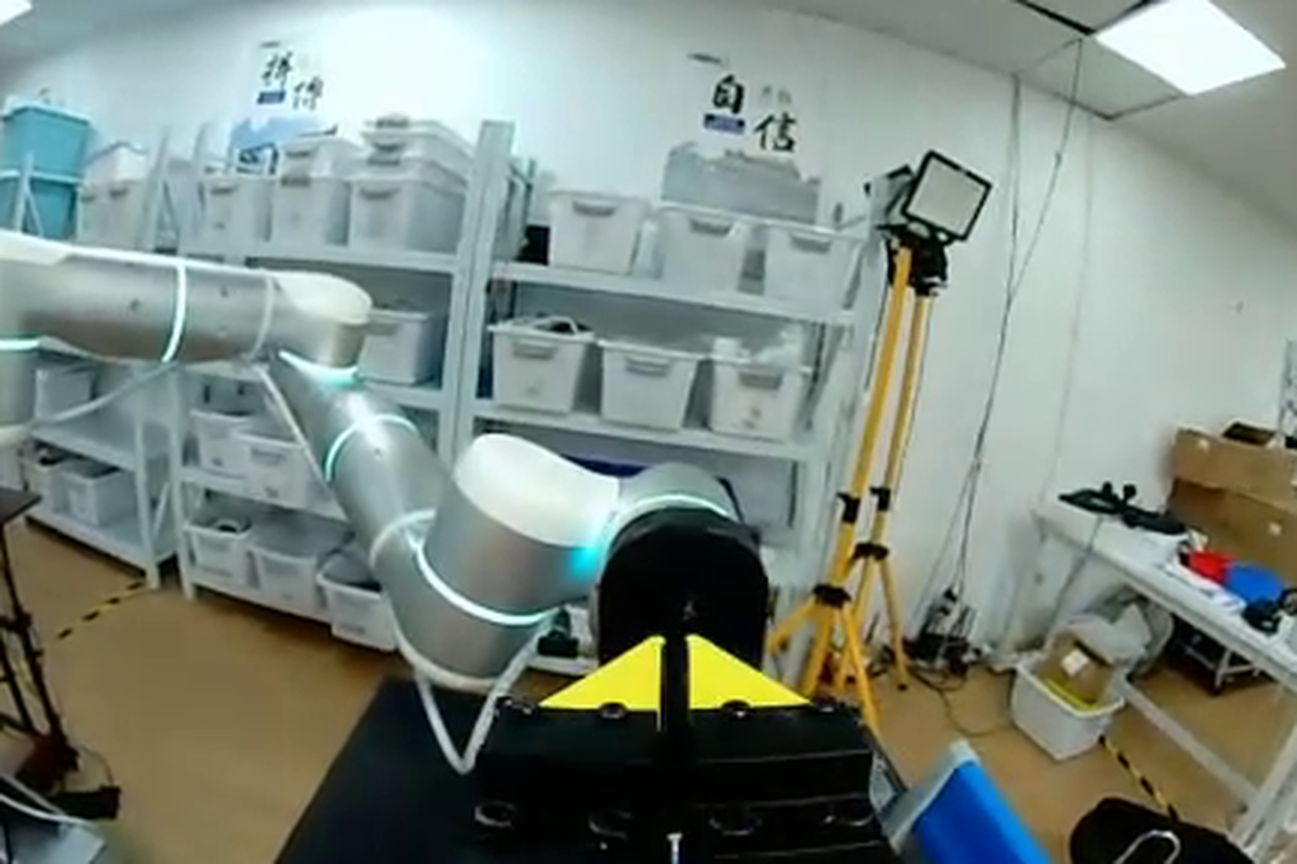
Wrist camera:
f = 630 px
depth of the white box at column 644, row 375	175.2 cm
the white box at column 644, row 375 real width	25.2 cm
